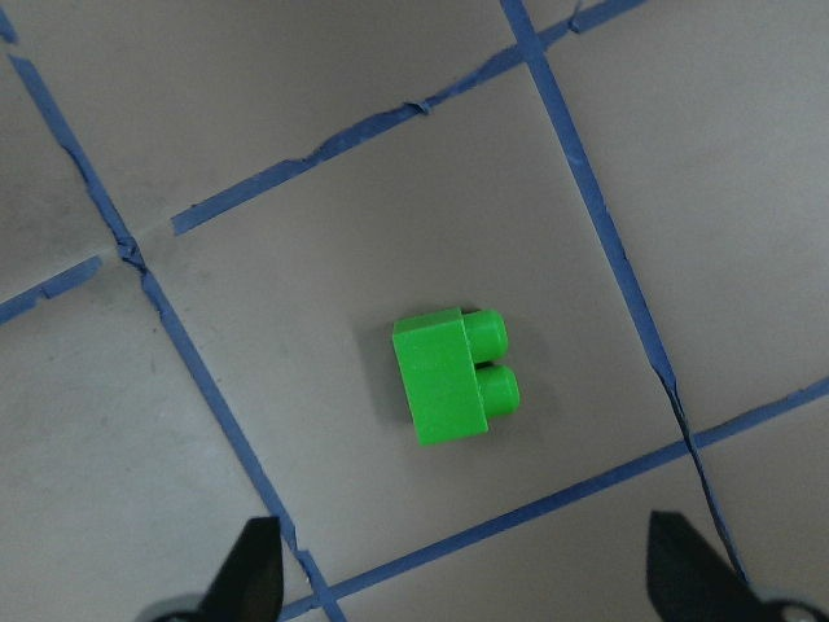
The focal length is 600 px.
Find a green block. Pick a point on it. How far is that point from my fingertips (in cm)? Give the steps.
Where the fingertips would meet: at (461, 528), depth ≈ 16.0 cm
Green block: at (447, 376), depth ≈ 31.0 cm
Ahead = object depth - fingertip depth = 31.0 - 16.0 = 15.0 cm
Right of the fingertips ≈ 0.4 cm
Down from the fingertips ≈ -2.4 cm
Distance = √(ahead² + right² + down²) = √(15.0² + 0.4² + (-2.4)²) = 15.2 cm
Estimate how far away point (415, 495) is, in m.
0.359
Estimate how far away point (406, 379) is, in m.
0.310
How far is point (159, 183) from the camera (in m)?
0.323
